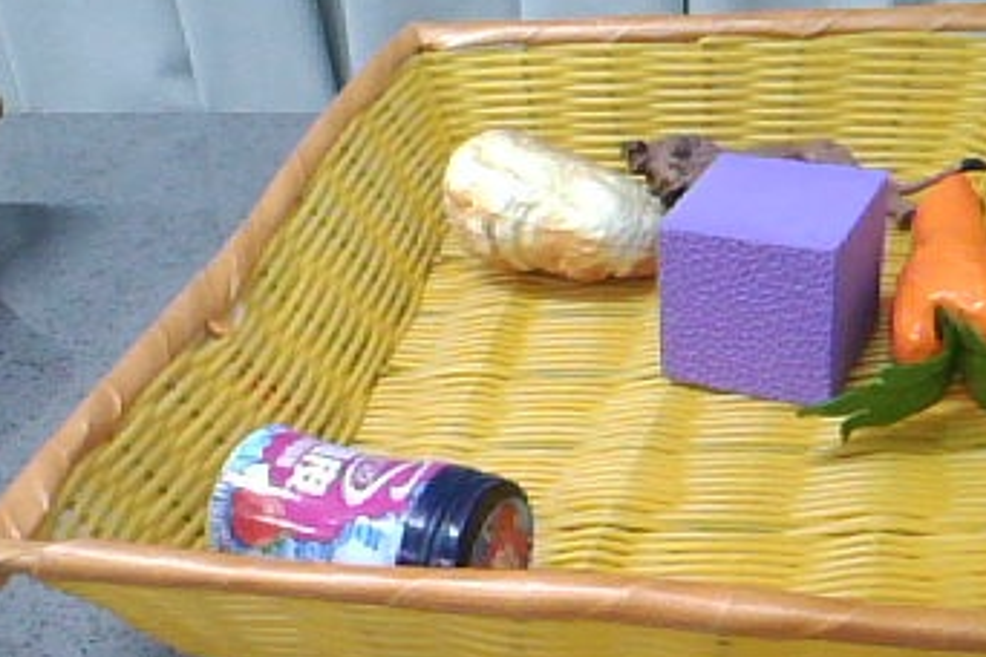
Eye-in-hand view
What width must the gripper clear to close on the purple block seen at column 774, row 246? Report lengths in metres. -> ~0.074 metres
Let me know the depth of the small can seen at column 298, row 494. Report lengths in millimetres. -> ~371 millimetres
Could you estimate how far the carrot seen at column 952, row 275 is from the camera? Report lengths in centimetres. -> ~45.6 centimetres
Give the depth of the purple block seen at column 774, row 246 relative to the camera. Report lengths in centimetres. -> ~44.3 centimetres
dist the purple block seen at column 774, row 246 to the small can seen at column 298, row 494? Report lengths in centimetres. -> ~17.4 centimetres
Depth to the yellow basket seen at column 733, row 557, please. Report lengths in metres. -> ~0.409 metres
